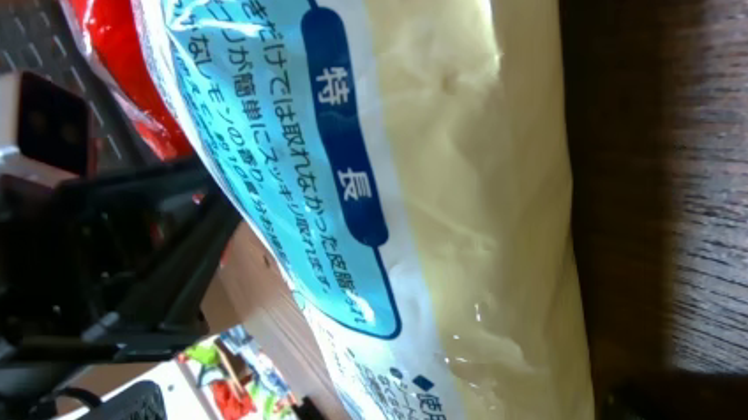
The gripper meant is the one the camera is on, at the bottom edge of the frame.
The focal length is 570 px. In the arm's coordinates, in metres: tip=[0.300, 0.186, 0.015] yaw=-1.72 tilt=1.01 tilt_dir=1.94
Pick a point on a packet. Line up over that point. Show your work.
Packet: pixel (348, 7)
Spot straight below the gripper: (383, 409)
Offset right in the image ≈ -0.017 m
Offset up in the image ≈ 0.063 m
Image right, in the arm's axes = (cos(yaw), sin(yaw)) = (cos(-1.72), sin(-1.72)) = (-0.149, -0.989)
Image up, in the arm's axes = (-sin(yaw), cos(yaw)) = (0.989, -0.149)
Move = offset right × image right + offset up × image up = -0.017 × (-0.149, -0.989) + 0.063 × (0.989, -0.149) = (0.065, 0.007) m
Goal = tip + move = (0.300, 0.186) + (0.065, 0.007) = (0.365, 0.193) m
Length of the move = √(0.065² + 0.007²) = 0.065 m
Lined up before the move (within 0.02 m)? 0.065 ≥ 0.02, so no
